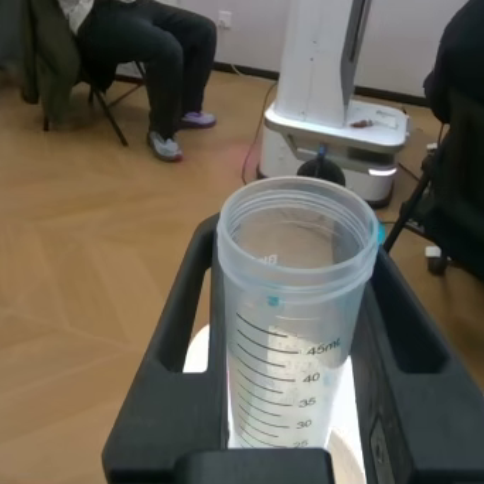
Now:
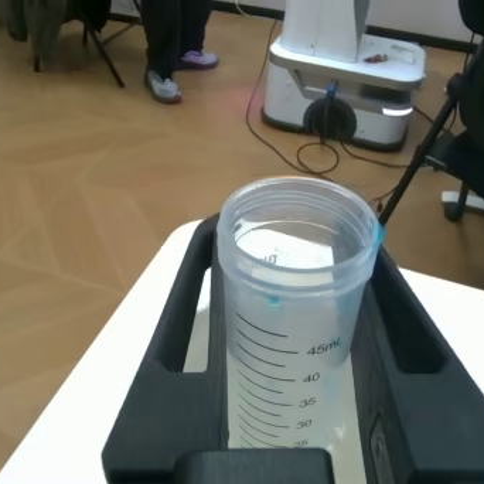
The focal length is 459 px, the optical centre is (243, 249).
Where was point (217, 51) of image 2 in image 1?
[214, 112]
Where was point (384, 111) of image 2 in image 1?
[370, 171]
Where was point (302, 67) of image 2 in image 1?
[294, 131]
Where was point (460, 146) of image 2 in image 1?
[436, 216]
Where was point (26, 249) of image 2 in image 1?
[36, 304]
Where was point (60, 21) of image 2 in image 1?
[71, 85]
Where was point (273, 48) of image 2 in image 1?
[268, 114]
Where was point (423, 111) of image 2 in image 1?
[408, 168]
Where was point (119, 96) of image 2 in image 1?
[123, 155]
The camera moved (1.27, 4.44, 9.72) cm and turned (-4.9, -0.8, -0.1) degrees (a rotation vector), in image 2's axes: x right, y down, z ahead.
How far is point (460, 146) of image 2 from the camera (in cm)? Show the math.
In image 1: (436, 216)
Lens distortion: small
Corrected for the turn = (436, 216) rotated by (4.9, 0.8, 0.1) degrees = (446, 176)
Disparity in y = 176 − 146 = 30 px
Pixels from centre = 176 − 249 = -73 px
Depth = (focal length × move down − pixels from centre × move ahead) ÷ disparity = (459 × 4.44 − (-73) × 9.72) ÷ 30 = (2037.96 − (-709.56)) ÷ 30 = 2747.52 ÷ 30 = 91.6 cm
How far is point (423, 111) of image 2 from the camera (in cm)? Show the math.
In image 1: (408, 168)
Lens distortion: small
Corrected for the turn = (408, 168) rotated by (4.9, 0.8, 0.1) degrees = (419, 127)
Disparity in y = 127 − 111 = 16 px
Pixels from centre = 127 − 249 = -122 px
Depth = (focal length × move down − pixels from centre × move ahead) ÷ disparity = (459 × 4.44 − (-122) × 9.72) ÷ 16 = (2037.96 − (-1185.84)) ÷ 16 = 3223.8 ÷ 16 = 201.5 cm
